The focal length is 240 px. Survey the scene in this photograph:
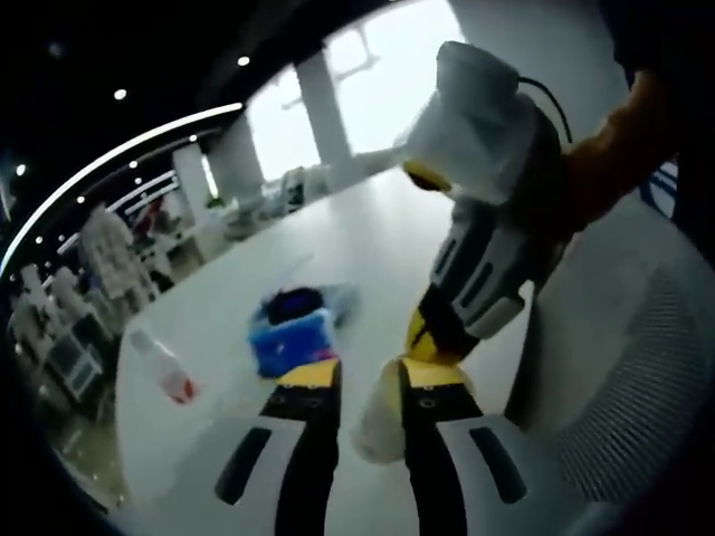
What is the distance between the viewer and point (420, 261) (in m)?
0.493

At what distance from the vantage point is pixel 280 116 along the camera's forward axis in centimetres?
314.0

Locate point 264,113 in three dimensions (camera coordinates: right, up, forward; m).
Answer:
(-1.787, 2.619, 3.263)

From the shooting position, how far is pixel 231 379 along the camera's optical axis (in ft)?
1.025

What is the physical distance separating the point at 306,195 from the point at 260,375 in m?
2.347

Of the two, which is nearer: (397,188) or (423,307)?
(423,307)

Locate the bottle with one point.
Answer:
[164,369]

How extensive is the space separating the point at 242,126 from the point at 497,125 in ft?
16.824

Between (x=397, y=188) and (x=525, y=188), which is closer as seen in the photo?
(x=525, y=188)

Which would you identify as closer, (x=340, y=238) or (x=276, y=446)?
(x=276, y=446)

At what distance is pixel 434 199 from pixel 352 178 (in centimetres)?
231.0

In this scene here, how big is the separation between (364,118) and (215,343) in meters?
2.768

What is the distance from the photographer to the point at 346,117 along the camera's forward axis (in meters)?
2.532

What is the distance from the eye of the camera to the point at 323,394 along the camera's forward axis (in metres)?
0.080

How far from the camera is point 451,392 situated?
8.0 cm

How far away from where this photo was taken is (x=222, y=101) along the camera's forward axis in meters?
3.172

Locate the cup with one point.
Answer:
(378, 415)

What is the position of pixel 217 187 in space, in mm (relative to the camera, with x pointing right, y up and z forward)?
(-3869, 1977, 5050)

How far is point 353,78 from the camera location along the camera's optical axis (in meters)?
2.170

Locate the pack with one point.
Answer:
(288, 343)
